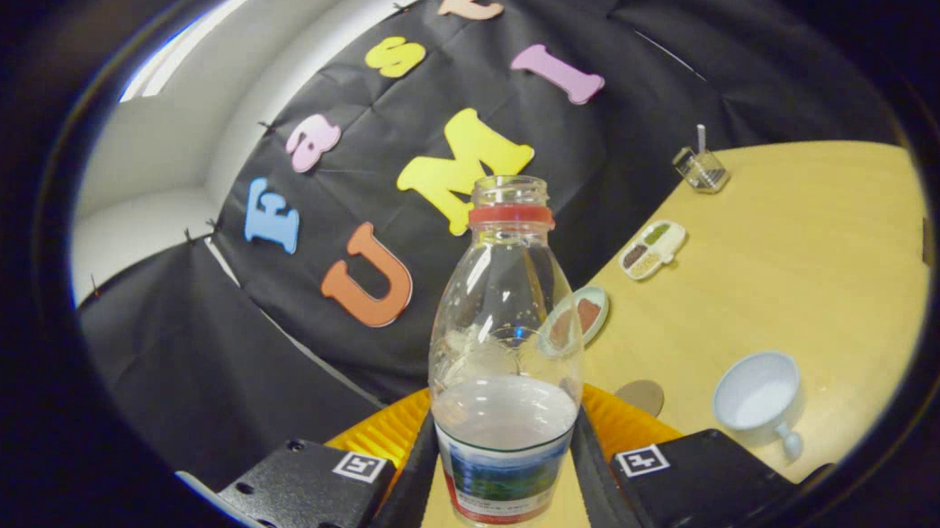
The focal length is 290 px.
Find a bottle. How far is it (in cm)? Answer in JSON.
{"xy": [505, 361], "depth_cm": 9.0}
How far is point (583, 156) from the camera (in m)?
0.75
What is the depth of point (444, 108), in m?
0.77
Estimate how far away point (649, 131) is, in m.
0.71
